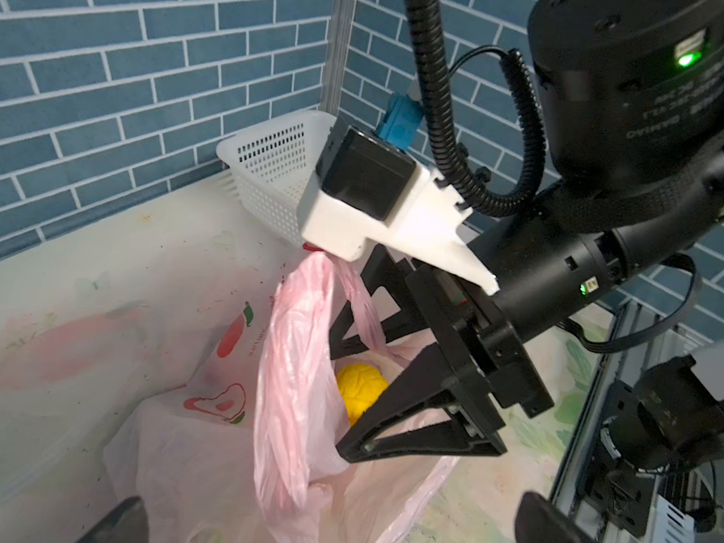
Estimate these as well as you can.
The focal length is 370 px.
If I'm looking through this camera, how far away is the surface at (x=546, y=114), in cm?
16.1 cm, roughly.

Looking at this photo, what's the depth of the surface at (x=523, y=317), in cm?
Around 17.9 cm.

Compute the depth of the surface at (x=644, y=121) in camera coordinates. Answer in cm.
13.4 cm or so.

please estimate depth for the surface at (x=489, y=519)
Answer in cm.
Depth: 40.4 cm.

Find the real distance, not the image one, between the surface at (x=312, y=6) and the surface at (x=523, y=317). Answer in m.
Around 0.789 m, point to point.

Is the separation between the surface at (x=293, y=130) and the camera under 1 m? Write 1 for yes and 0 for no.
1

